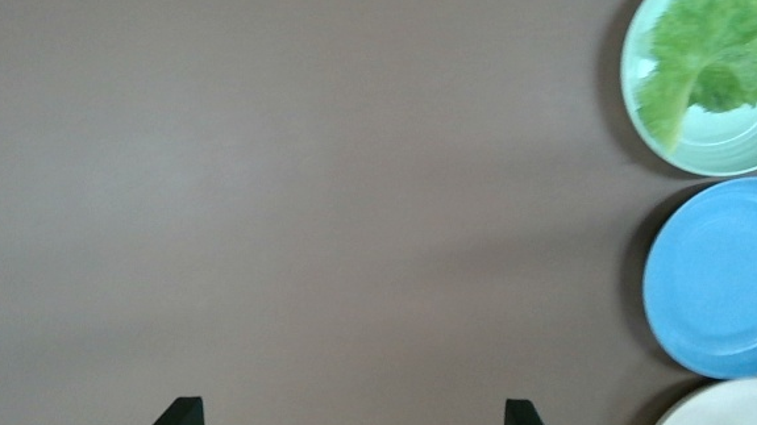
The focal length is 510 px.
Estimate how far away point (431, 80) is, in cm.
47.0
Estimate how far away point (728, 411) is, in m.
0.52
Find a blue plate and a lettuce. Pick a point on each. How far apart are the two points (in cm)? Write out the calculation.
Blue plate: at (722, 291), depth ~ 49.7 cm
Lettuce: at (722, 50), depth ~ 45.1 cm
Offset in the image plane ~ 22.2 cm
Depth offset = 49.7 - 45.1 = 4.6 cm
Distance = sqrt(offset in the image plane**2 + depth offset**2) = sqrt(22.2**2 + 4.6**2) = 22.7 cm
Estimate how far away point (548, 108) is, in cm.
47.8
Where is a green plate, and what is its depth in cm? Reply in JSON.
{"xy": [733, 142], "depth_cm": 47.7}
